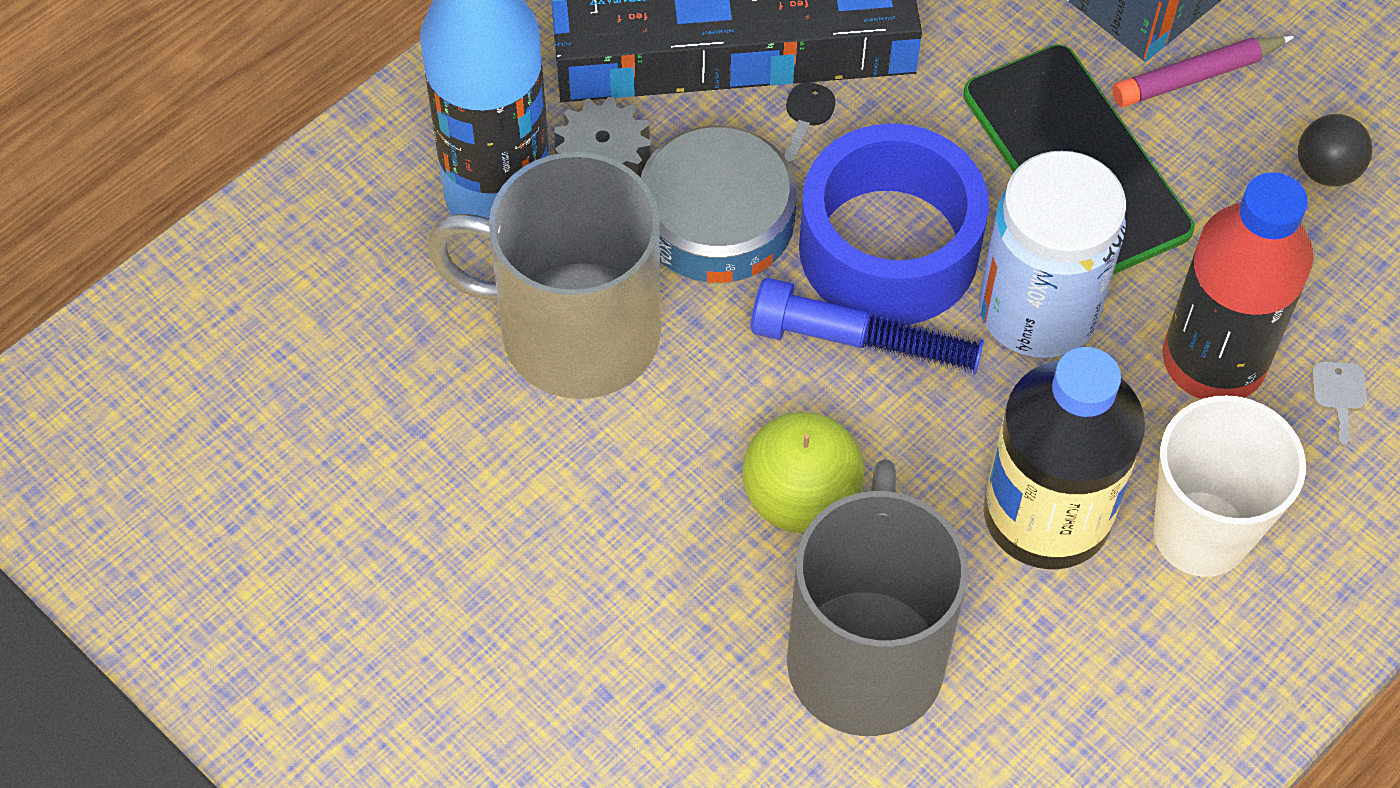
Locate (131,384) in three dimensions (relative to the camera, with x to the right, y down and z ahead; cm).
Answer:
(-30.0, -0.5, 127.8)

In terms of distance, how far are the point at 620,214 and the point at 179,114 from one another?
4.156ft

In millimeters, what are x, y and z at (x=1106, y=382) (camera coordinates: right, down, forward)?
(188, -5, 1120)

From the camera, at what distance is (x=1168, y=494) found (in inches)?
46.11

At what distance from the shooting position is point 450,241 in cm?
132.3

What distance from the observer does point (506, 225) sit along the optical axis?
4.056ft

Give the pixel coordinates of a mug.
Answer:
[874,593]

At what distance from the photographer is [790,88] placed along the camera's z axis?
4.511 feet

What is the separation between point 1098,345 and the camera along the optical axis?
1294mm

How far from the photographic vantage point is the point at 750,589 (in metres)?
1.223

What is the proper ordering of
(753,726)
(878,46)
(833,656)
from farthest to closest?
(878,46) → (753,726) → (833,656)

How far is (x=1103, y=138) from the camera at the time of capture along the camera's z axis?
1.349m

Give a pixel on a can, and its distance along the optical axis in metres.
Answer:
(721, 203), 1.294 metres

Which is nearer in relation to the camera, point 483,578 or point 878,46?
point 483,578

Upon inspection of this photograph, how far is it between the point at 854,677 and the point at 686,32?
0.406m

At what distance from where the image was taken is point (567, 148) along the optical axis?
132.7 centimetres

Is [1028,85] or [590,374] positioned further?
[1028,85]

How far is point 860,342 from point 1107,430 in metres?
0.180

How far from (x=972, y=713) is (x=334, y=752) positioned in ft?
1.025
